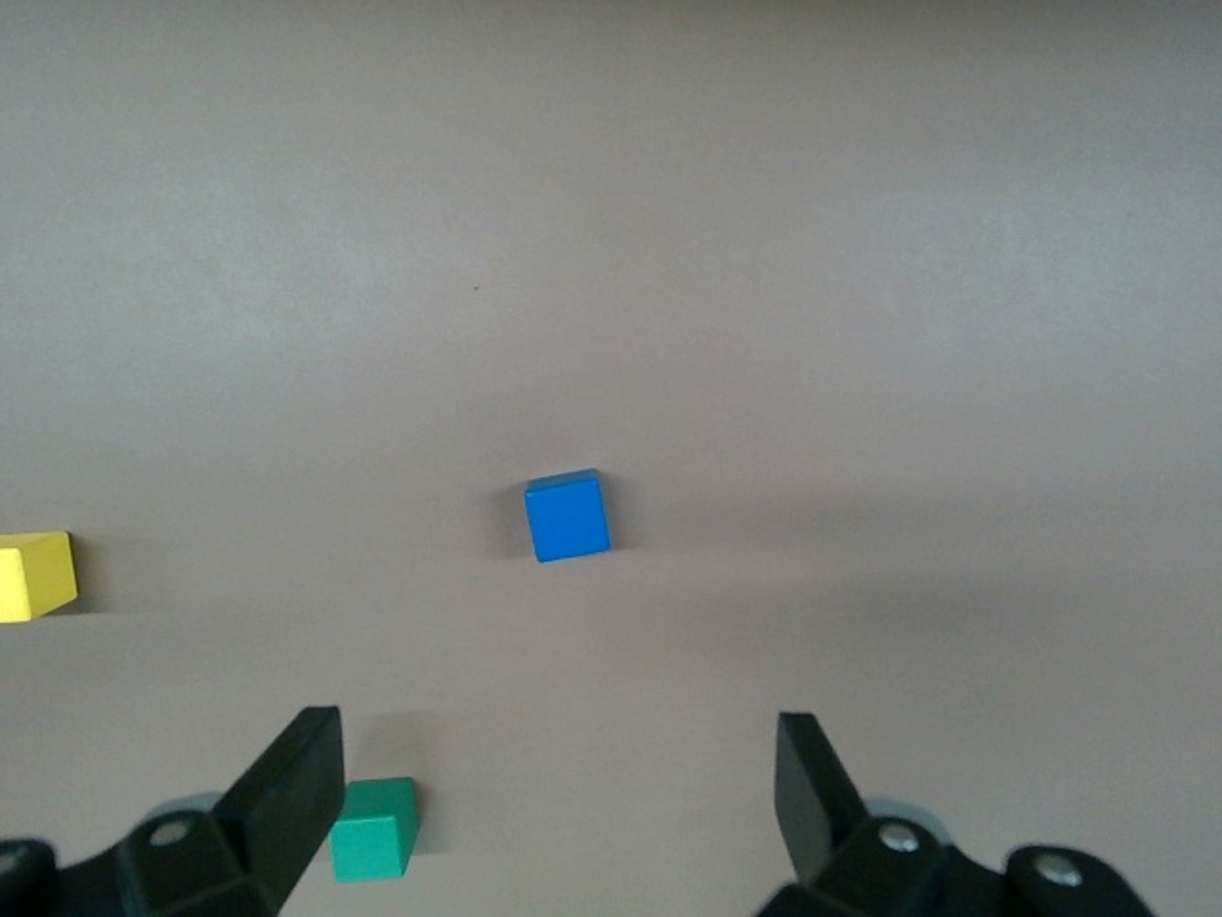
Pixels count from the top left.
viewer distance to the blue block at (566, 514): 491mm.
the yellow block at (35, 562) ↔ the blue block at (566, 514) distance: 354mm.
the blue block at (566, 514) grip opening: 49mm.
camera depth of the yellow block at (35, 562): 485mm.
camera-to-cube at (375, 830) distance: 518mm.
